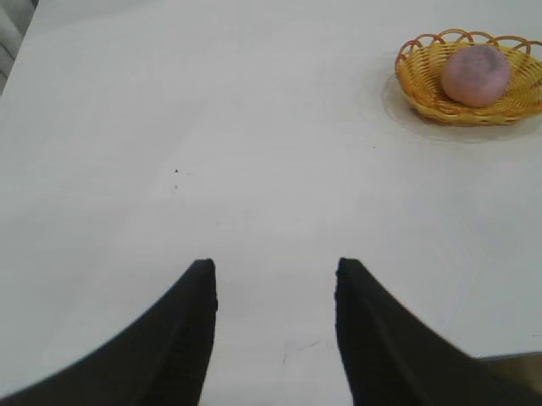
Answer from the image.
Set the gripper width for the peach at <474, 75>: how wide is it?
Options: 43 mm | 63 mm

63 mm

What distance is the peach at <474, 75> from the camera at?
Options: 423 mm | 793 mm

423 mm

How far from the camera would you say the basket at <423, 85> is?
Options: 926 mm | 116 mm | 232 mm | 463 mm

463 mm

